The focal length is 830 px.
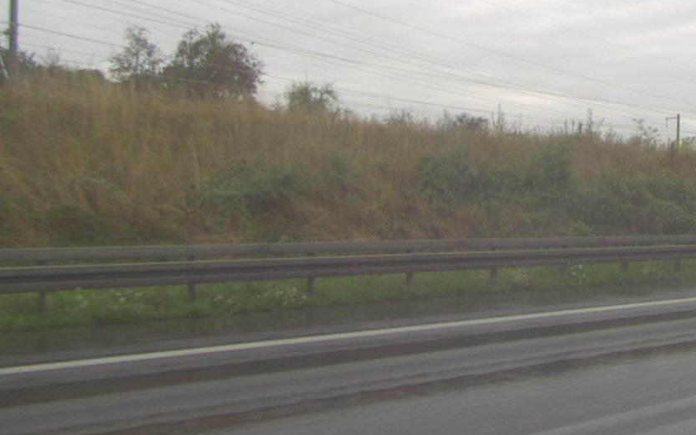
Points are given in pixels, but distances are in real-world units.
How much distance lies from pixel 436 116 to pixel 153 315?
55.6 feet

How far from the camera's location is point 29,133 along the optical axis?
1739 cm

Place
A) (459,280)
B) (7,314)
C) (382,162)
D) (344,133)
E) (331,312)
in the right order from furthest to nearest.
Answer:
(344,133), (382,162), (459,280), (331,312), (7,314)

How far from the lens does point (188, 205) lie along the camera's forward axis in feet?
55.3

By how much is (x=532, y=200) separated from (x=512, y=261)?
6272mm

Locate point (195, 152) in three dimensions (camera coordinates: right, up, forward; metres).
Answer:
(-3.29, 1.38, 19.17)

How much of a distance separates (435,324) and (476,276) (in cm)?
501

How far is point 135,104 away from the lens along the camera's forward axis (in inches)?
818

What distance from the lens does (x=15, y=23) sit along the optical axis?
3349cm

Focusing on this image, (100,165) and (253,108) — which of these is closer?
(100,165)

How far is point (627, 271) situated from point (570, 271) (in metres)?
1.60

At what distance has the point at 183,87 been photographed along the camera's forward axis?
21842mm

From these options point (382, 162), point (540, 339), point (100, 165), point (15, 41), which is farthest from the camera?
point (15, 41)

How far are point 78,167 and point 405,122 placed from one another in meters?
10.6

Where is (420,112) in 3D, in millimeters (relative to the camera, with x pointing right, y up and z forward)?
(2194, 2994, 24561)

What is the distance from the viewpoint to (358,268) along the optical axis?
13761 millimetres

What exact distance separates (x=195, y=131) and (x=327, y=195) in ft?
10.8

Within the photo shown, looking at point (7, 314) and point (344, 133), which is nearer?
point (7, 314)

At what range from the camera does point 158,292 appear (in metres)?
12.6

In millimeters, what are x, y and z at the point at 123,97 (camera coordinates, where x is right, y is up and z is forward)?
(-5157, 2714, 20489)

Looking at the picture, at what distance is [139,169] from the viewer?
17693 mm

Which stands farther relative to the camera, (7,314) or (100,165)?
(100,165)

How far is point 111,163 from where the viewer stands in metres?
17.3
